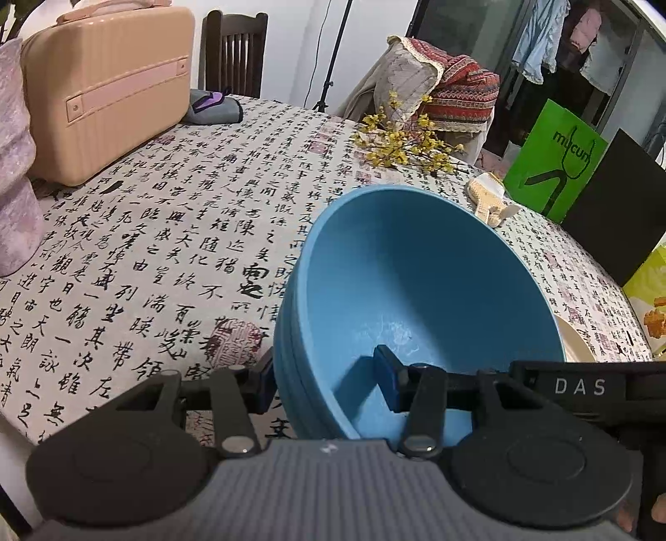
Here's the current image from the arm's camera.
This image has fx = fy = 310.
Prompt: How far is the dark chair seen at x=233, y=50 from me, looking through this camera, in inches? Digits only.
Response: 31.3

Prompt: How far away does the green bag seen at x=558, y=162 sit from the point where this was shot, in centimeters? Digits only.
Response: 55.8

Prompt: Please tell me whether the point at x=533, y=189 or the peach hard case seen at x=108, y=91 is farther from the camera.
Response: point at x=533, y=189

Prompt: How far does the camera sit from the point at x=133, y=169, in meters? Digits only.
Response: 0.385

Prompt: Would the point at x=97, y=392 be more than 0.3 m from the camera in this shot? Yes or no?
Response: no

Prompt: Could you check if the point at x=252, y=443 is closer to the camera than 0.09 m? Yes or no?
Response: yes

